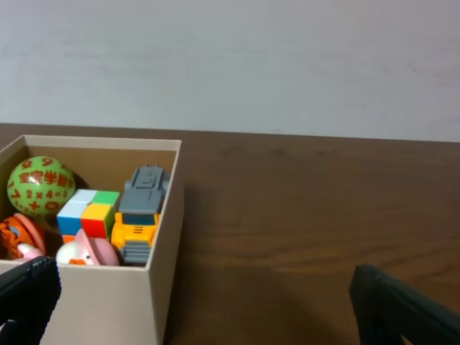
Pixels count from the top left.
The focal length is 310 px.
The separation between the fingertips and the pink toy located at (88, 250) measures 19.2 centimetres.
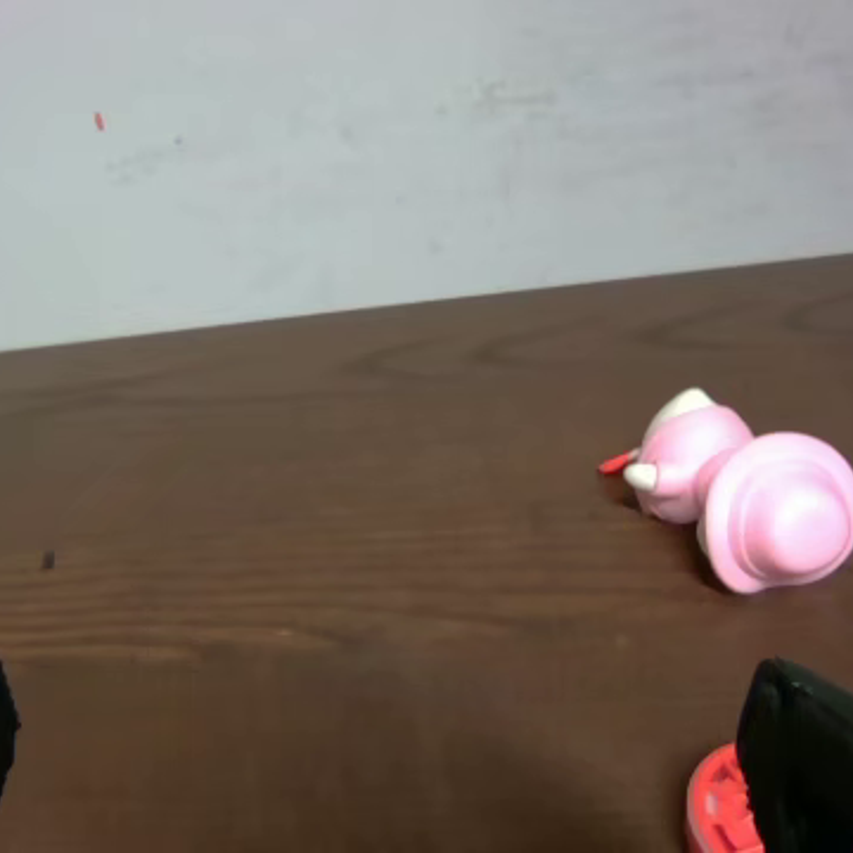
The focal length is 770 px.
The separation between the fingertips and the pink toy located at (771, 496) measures 25.3 centimetres.
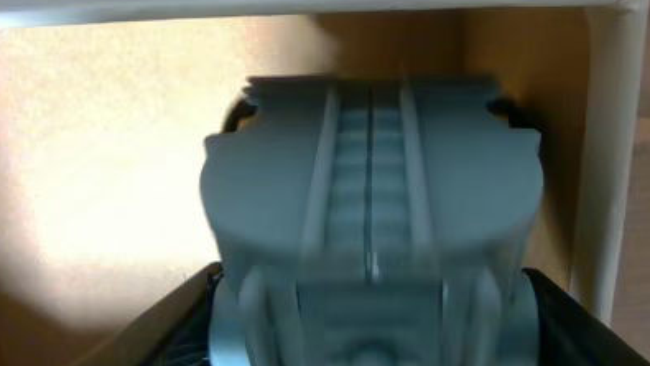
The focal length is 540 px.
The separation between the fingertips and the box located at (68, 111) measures 13.6 centimetres.
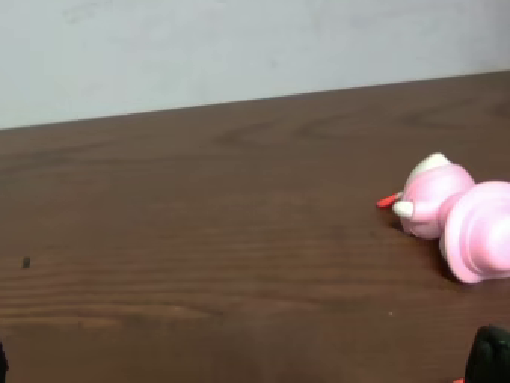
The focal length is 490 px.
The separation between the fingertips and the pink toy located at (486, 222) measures 25.3 centimetres.
